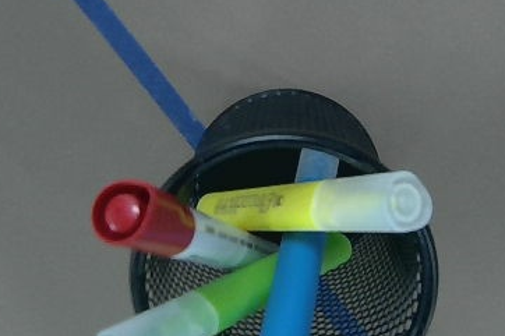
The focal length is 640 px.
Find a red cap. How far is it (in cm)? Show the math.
Pixel: (140, 216)
Edge pixels: (137, 248), (151, 186)
Size in the image = sqrt((151 - 137)^2 + (248 - 186)^2) = 64 px
Physical size ≈ 1.5 cm
Depth = focal length * physical size / size in the image = 640 * 1.5 / 64 = 15.0 cm
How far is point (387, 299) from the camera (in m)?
0.219
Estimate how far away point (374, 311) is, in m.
0.223
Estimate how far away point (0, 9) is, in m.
0.271
